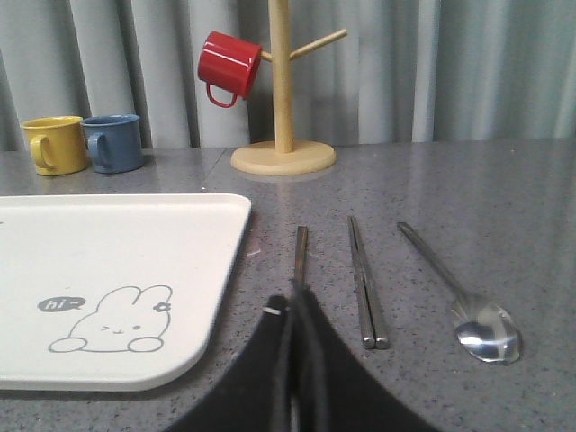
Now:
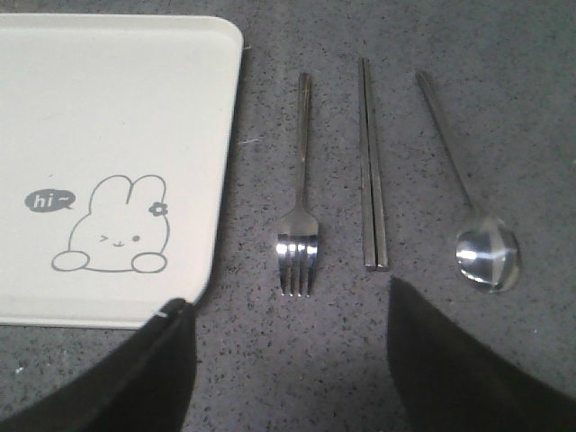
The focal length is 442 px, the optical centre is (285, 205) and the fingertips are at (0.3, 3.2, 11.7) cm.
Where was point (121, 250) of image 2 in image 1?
[120, 336]
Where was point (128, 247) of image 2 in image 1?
[127, 334]
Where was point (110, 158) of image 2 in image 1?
[124, 276]
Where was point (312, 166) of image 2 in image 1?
[309, 278]
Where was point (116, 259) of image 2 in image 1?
[113, 343]
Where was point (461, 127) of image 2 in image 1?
[442, 253]
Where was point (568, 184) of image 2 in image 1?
[551, 285]
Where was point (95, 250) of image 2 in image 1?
[95, 337]
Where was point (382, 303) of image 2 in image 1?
[384, 374]
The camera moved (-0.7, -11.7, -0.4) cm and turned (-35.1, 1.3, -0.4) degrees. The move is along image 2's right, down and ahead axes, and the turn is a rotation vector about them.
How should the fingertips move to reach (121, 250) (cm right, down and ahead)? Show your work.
Match in image 1: (120, 336)
Lens distortion: small
With the camera's turn undone = (120, 336) rotated by (35.1, -1.3, 0.4) degrees = (106, 55)
Disparity in y = 55 - 250 = -195 px
Pixels from centre = 55 - 205 = -150 px
Depth = (focal length * move down - pixels from centre * move ahead) / disparity = (442 * (-11.7) - (-150) * (-0.4)) / (-195) = (-5171.4 - 60) / (-195) = -5231.4 / (-195) = 26.8 cm
Right of the camera = (x - centre x) * depth / focal length = (121 - 285) * 26.8 / 442 = -9.9 cm
Down from the camera = (y - centre y) * depth / focal length = (250 - 205) * 26.8 / 442 = 2.7 cm
Offset = (right, down, depth) - fingertips = (-9.9, 2.7, 26.8) - (0.3, 3.2, 11.7) = (-10.2, -0.5, 15.1) cm
Between the fingers? no
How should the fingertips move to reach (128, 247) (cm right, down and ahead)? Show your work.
Match in image 1: (127, 334)
Lens distortion: small
With the camera's turn undone = (127, 334) rotated by (35.1, -1.3, 0.4) degrees = (113, 53)
Disparity in y = 53 - 247 = -194 px
Pixels from centre = 53 - 205 = -152 px
Depth = (focal length * move down - pixels from centre * move ahead) / disparity = (442 * (-11.7) - (-152) * (-0.4)) / (-194) = (-5171.4 - 60.8) / (-194) = -5232.2 / (-194) = 27.0 cm
Right of the camera = (x - centre x) * depth / focal length = (128 - 285) * 27.0 / 442 = -9.6 cm
Down from the camera = (y - centre y) * depth / focal length = (247 - 205) * 27.0 / 442 = 2.6 cm
Offset = (right, down, depth) - fingertips = (-9.6, 2.6, 27.0) - (0.3, 3.2, 11.7) = (-9.9, -0.6, 15.3) cm
Between the fingers? no
